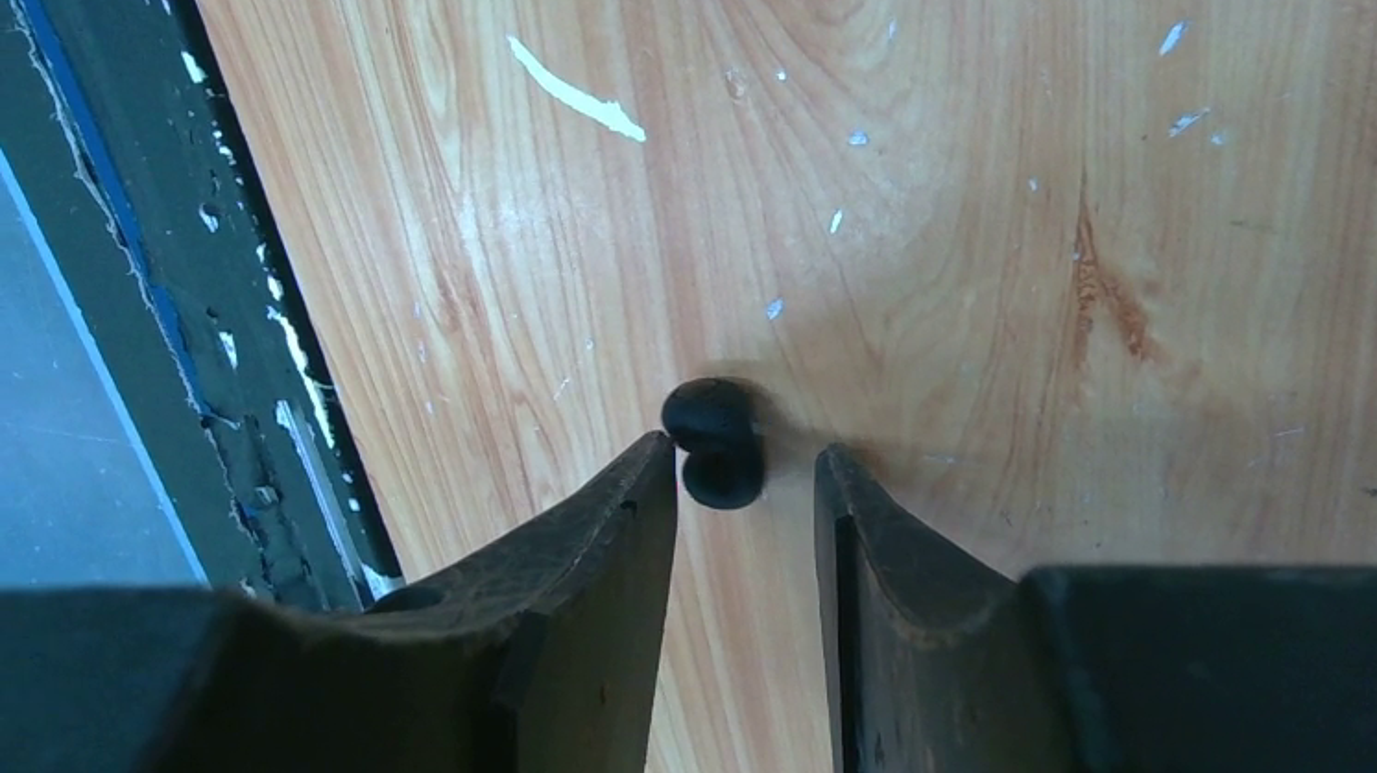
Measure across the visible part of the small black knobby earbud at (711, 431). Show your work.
Actual span: about 2.7 cm
Opposite edges: (700, 381), (729, 509)
Span in pixels = sqrt((729 - 700)^2 + (509 - 381)^2) = 131 px
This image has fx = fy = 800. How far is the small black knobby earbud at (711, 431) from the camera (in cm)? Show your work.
Depth = focal length * actual span / span in pixels = 800 * 2.7 / 131 = 16.5 cm
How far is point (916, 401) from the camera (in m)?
0.14
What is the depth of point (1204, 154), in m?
0.10
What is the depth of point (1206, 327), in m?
0.11
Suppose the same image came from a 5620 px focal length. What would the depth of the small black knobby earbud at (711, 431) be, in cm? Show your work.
Depth = focal length * actual span / span in pixels = 5620 * 2.7 / 131 = 115.8 cm
